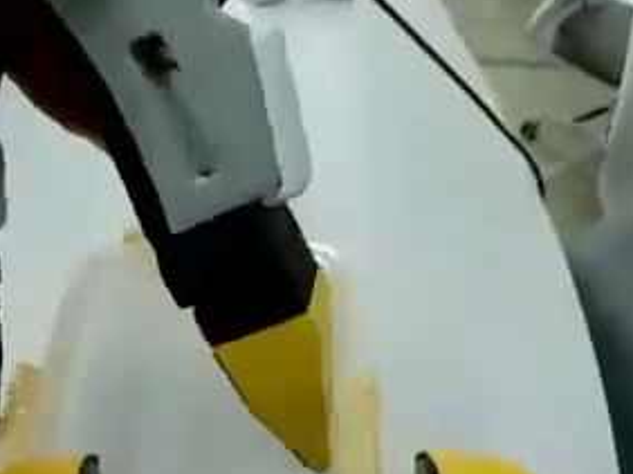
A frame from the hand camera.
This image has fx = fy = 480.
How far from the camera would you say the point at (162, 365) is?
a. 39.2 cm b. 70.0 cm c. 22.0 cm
c
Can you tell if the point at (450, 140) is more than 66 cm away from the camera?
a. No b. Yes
a
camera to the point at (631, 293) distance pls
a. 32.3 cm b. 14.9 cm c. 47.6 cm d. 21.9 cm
d
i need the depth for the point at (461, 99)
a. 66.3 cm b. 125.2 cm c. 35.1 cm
c
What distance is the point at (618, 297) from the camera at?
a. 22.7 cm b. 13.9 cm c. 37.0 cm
a
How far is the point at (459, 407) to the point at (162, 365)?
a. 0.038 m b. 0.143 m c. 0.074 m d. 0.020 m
b
